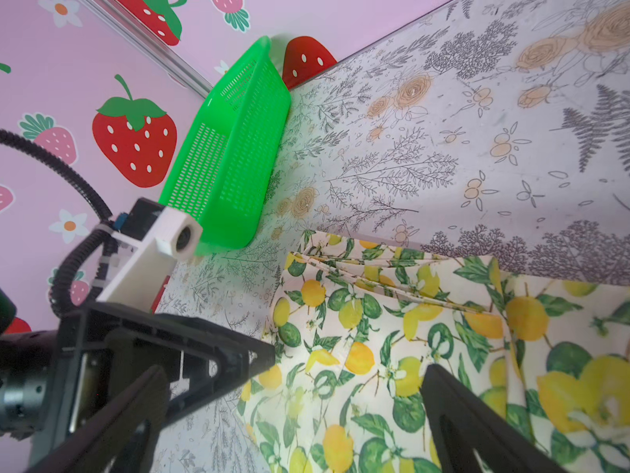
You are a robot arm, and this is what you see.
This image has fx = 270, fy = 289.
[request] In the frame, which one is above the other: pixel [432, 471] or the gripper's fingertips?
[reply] The gripper's fingertips
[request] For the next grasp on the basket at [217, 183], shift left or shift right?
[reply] Left
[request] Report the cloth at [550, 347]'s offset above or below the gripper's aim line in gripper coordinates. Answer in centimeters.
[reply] 2.5 centimetres down
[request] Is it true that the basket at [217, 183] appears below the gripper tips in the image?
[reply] No
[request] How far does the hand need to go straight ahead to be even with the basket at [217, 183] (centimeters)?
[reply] About 26.1 centimetres
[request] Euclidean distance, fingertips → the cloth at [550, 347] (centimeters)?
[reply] About 14.1 centimetres
